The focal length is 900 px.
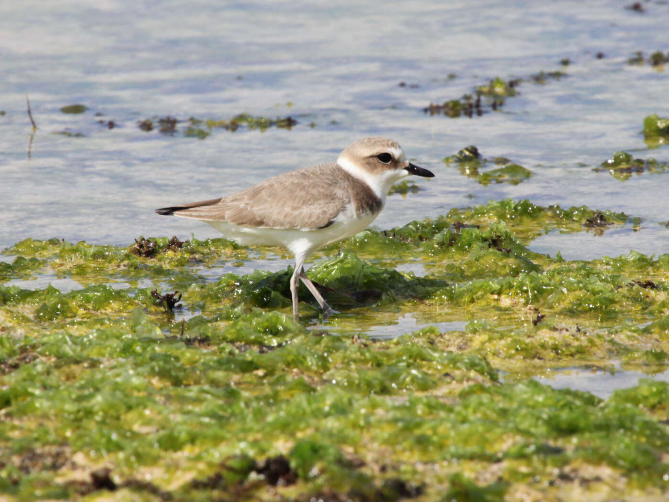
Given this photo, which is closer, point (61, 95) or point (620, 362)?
point (620, 362)

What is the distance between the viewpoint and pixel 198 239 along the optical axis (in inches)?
376

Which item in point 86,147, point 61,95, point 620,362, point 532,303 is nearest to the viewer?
point 620,362

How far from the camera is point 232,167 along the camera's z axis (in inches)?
469

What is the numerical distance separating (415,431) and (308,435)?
1.82 ft

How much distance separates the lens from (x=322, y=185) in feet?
24.8

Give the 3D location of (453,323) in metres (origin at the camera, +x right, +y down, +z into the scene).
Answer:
(0.94, 0.58, 7.14)

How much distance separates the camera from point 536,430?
15.4 feet

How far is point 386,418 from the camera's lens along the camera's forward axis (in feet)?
15.8

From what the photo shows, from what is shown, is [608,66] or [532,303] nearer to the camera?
[532,303]

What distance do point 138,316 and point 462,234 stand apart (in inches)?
145

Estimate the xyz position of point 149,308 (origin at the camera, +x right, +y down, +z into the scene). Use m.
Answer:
(-1.53, 0.47, 7.47)

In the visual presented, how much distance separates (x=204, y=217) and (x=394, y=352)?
8.26ft

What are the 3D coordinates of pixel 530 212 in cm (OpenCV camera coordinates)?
(221, -43, 1016)

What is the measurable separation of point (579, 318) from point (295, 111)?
26.6 ft

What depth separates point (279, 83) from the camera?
1567cm

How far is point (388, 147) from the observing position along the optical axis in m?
7.99

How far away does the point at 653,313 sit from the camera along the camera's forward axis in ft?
23.6

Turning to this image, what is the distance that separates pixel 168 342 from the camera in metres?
6.04

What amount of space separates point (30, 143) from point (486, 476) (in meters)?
10.3

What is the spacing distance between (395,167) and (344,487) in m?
4.26

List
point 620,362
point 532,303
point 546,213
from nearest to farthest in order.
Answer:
1. point 620,362
2. point 532,303
3. point 546,213
